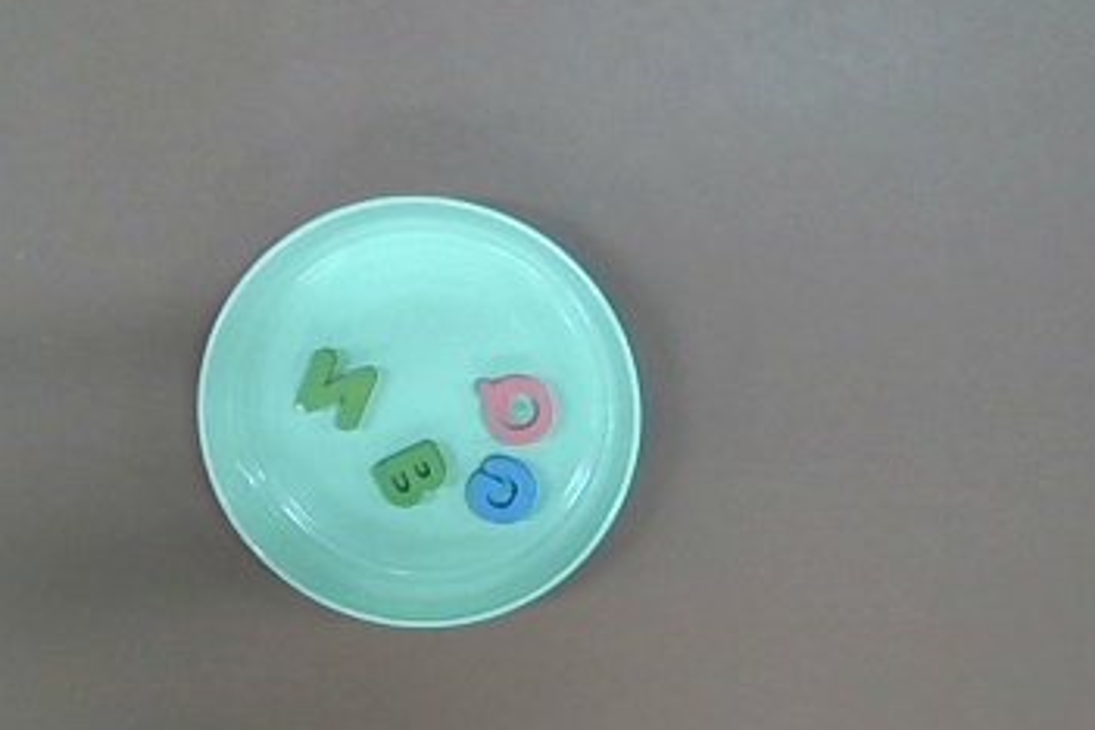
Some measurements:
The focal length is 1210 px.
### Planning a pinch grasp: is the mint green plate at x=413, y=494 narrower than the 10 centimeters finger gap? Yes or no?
no

